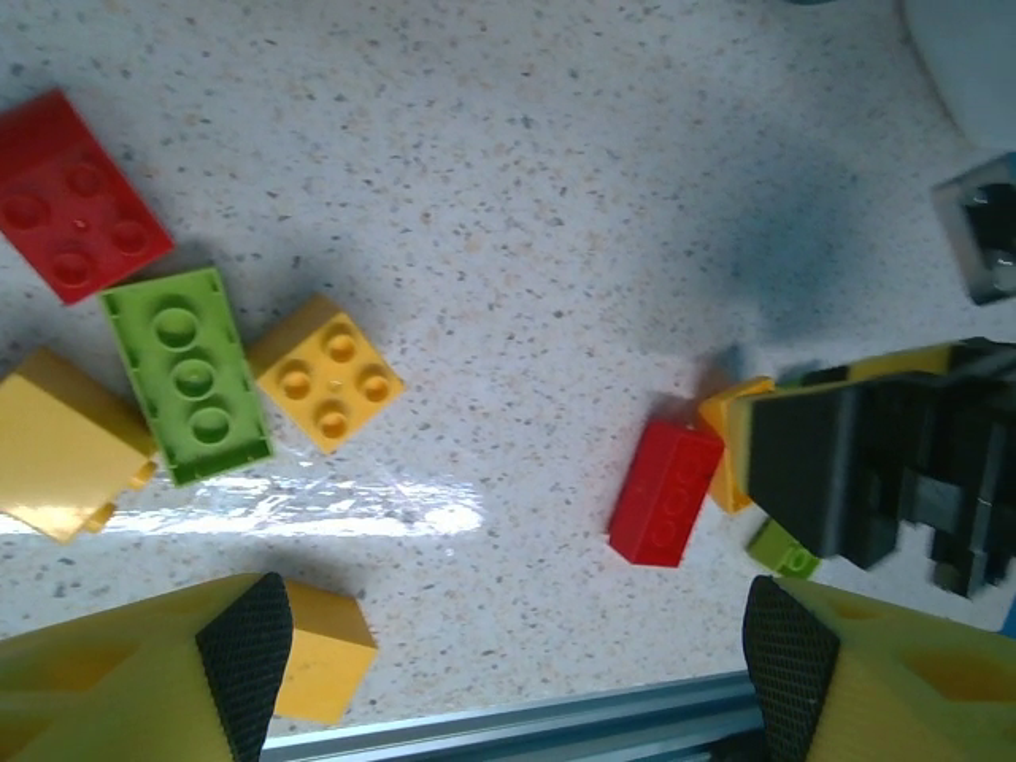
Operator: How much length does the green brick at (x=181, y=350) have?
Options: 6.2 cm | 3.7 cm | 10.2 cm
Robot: 6.2 cm
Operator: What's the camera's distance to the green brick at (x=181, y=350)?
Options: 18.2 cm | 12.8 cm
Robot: 18.2 cm
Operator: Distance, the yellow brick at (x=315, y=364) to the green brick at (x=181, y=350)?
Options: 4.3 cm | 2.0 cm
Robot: 4.3 cm
